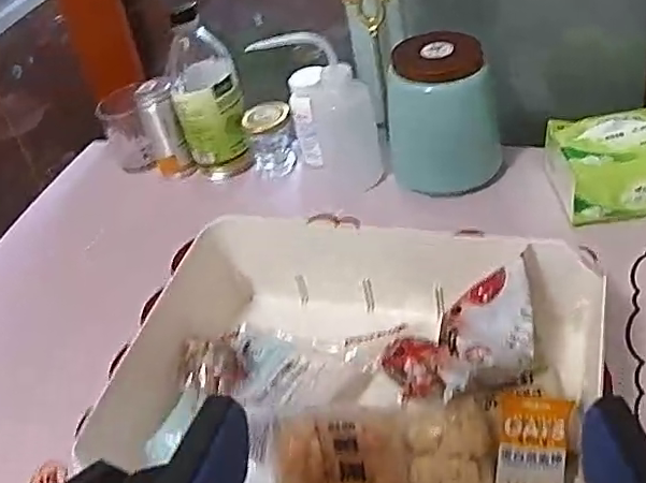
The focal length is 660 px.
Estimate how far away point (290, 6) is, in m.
0.686
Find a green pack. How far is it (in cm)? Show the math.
Position in the image: (623, 162)
Endpoints: (618, 114), (631, 218)
Apparent size = sqrt((631 - 618)^2 + (218 - 114)^2) = 105 px
Physical size: about 9.9 cm
Distance from the camera = focal length * physical size / apparent size = 660 * 9.9 / 105 = 62.2 cm
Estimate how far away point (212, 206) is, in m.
0.689
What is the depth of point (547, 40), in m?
0.663
